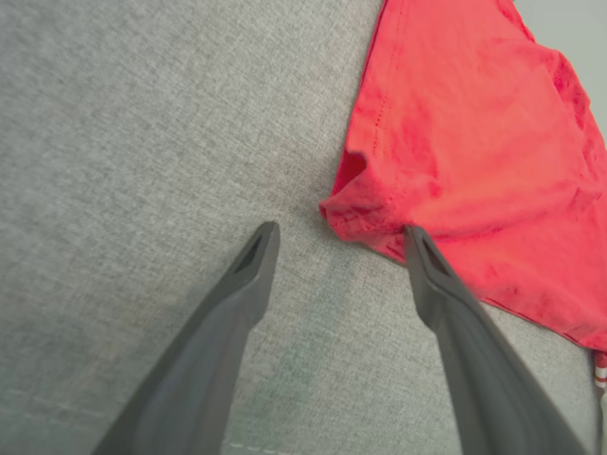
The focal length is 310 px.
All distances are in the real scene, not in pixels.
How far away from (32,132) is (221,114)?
1.92 inches

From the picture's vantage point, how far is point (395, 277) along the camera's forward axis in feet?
0.42

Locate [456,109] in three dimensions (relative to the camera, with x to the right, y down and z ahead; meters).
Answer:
(0.082, -0.063, 0.155)

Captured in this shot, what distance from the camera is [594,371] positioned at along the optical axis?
0.21m

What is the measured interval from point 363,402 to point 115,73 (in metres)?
0.14

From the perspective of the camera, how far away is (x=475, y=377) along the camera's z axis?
0.06 metres

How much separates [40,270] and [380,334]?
0.364ft

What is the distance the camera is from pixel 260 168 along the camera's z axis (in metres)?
0.11

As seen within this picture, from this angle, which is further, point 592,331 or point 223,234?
point 592,331

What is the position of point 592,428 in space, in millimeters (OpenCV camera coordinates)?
(218, 154, 207)

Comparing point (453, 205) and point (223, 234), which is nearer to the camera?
point (223, 234)

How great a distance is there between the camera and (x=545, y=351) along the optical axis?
178mm

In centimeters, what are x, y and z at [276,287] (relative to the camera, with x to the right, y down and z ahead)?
(-0.9, 2.0, 10.6)

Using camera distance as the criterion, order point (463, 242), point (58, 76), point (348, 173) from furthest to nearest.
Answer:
point (463, 242), point (348, 173), point (58, 76)

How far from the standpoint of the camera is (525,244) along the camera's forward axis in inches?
6.71

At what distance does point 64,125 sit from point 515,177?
0.21 meters

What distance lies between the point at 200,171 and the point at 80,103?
0.04 m

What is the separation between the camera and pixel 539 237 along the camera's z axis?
0.596 feet

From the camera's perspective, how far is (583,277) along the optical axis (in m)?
0.20

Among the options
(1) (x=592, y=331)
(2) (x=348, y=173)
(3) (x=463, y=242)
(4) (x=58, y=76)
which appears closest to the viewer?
(4) (x=58, y=76)

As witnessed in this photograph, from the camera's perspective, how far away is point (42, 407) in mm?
80

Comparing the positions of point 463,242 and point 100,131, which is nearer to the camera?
point 100,131

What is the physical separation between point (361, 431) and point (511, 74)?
250 mm
